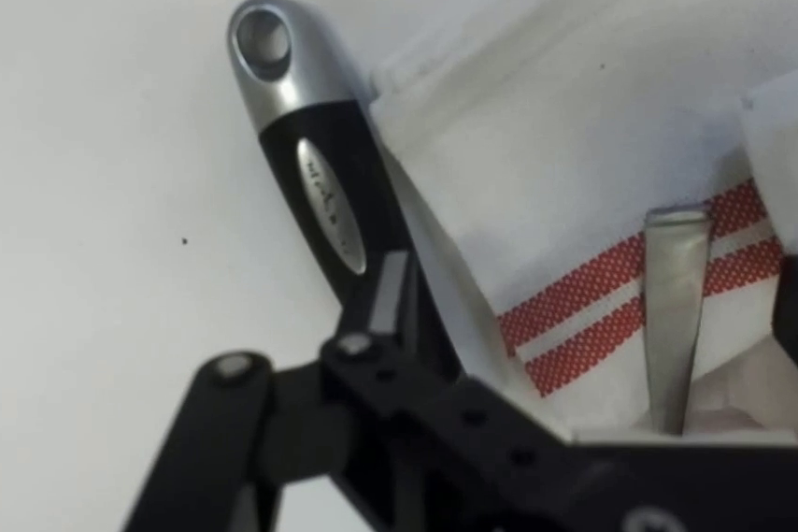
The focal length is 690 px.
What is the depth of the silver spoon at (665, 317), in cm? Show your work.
True span: about 1.4 cm
Edge pixels: (645, 316), (700, 321)
Span in the image = sqrt((700 - 645)^2 + (321 - 316)^2) = 55 px
Depth = focal length * true span / span in the image = 690 * 1.4 / 55 = 17.6 cm
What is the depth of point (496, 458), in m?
0.08
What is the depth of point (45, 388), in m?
0.23
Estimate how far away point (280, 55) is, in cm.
17.6
